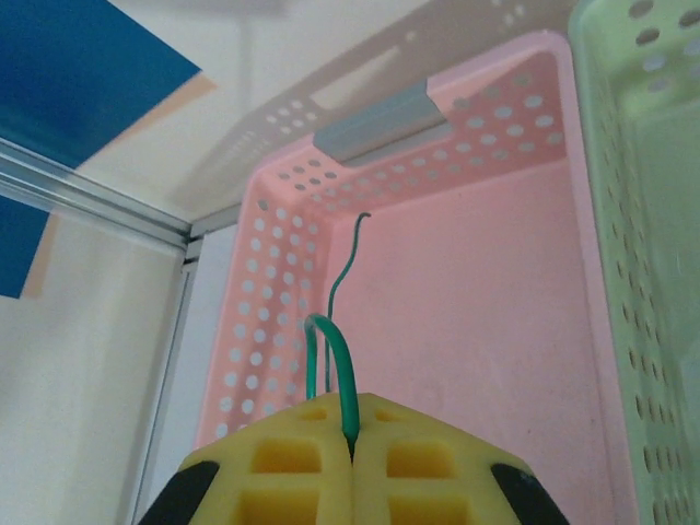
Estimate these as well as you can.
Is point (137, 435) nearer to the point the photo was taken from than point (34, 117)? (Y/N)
N
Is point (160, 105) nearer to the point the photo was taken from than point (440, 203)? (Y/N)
N
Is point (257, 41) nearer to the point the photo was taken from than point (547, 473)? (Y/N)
N
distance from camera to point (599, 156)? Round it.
15 centimeters
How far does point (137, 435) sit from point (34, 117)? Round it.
35 centimeters
